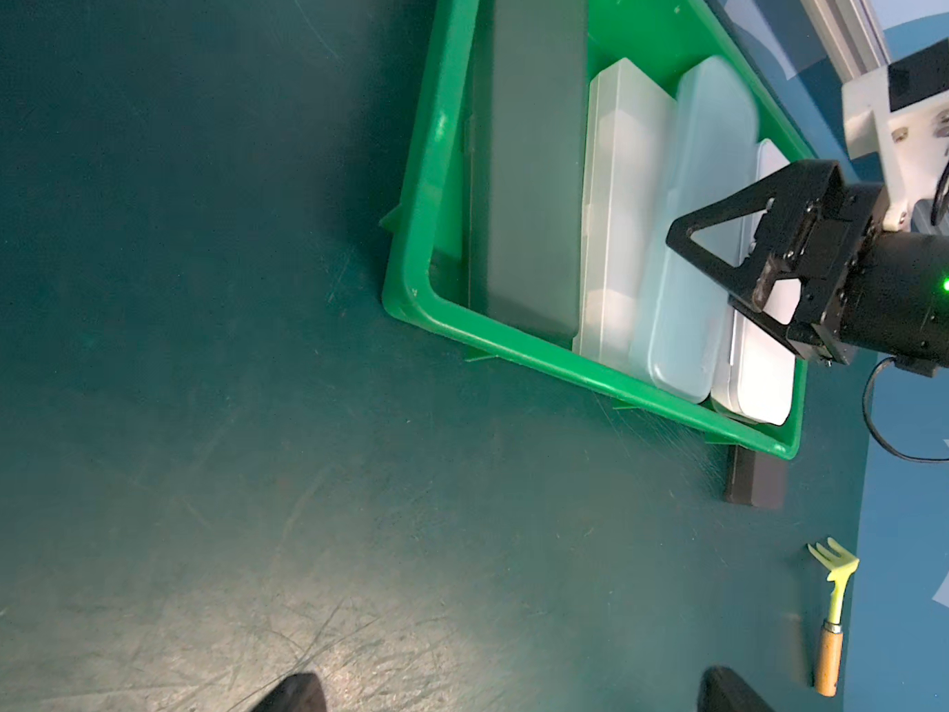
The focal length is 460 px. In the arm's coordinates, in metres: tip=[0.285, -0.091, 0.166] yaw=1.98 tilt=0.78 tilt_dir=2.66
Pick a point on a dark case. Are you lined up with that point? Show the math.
Dark case: at (527, 145)
Spot straight below the gripper: (319, 515)
Gap right in the image ≈ 0.100 m
Gap up in the image ≈ 0.177 m
Image right, in the arm's axes = (cos(yaw), sin(yaw)) = (cos(1.98), sin(1.98)) = (-0.398, 0.917)
Image up, in the arm's axes = (-sin(yaw), cos(yaw)) = (-0.917, -0.398)
Move = gap right * image right + gap up * image up = 0.100 * (-0.398, 0.917) + 0.177 * (-0.917, -0.398) = (-0.202, 0.021) m
New position = tip + move = (0.285, -0.091) + (-0.202, 0.021) = (0.083, -0.070) m
Length of the move = sqrt((-0.202)^2 + 0.021^2) = 0.203 m
Lined up (within 0.02 m)? 0.203 >= 0.02, so no
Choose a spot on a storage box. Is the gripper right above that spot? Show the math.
Storage box: at (429, 182)
Spot straight below the gripper: (319, 515)
Gap right in the image ≈ 0.025 m
Gap up in the image ≈ 0.128 m
Image right, in the arm's axes = (cos(yaw), sin(yaw)) = (cos(1.98), sin(1.98)) = (-0.398, 0.917)
Image up, in the arm's axes = (-sin(yaw), cos(yaw)) = (-0.917, -0.398)
Move = gap right * image right + gap up * image up = 0.025 * (-0.398, 0.917) + 0.128 * (-0.917, -0.398) = (-0.127, -0.028) m
New position = tip + move = (0.285, -0.091) + (-0.127, -0.028) = (0.158, -0.119) m
Length of the move = sqrt((-0.127)^2 + (-0.028)^2) = 0.130 m
Lined up (within 0.02 m)? 0.130 >= 0.02, so no
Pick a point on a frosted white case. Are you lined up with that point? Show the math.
Frosted white case: at (626, 203)
Spot straight below the gripper: (319, 515)
Gap right in the image ≈ 0.183 m
Gap up in the image ≈ 0.167 m
Image right, in the arm's axes = (cos(yaw), sin(yaw)) = (cos(1.98), sin(1.98)) = (-0.398, 0.917)
Image up, in the arm's axes = (-sin(yaw), cos(yaw)) = (-0.917, -0.398)
Move = gap right * image right + gap up * image up = 0.183 * (-0.398, 0.917) + 0.167 * (-0.917, -0.398) = (-0.226, 0.101) m
New position = tip + move = (0.285, -0.091) + (-0.226, 0.101) = (0.059, 0.010) m
Length of the move = sqrt((-0.226)^2 + 0.101^2) = 0.248 m
Lined up (within 0.02 m)? 0.248 >= 0.02, so no
